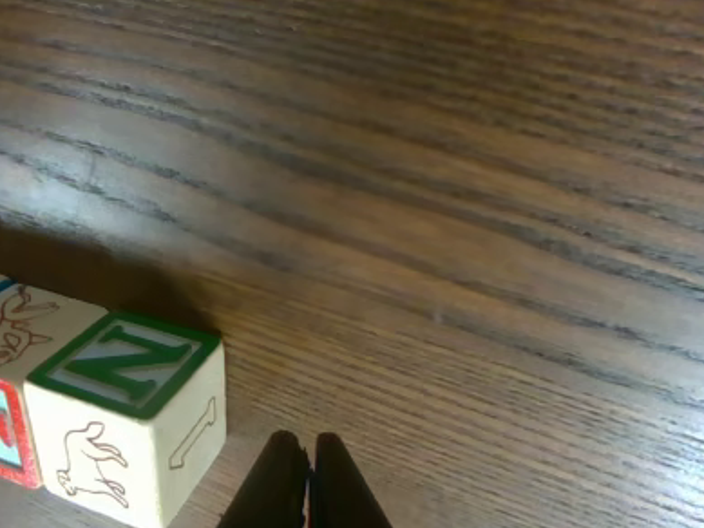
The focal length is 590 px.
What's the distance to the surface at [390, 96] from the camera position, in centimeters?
9.6 cm.

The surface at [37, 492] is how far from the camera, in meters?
0.180 m.

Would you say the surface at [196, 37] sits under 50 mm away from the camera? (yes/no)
No.

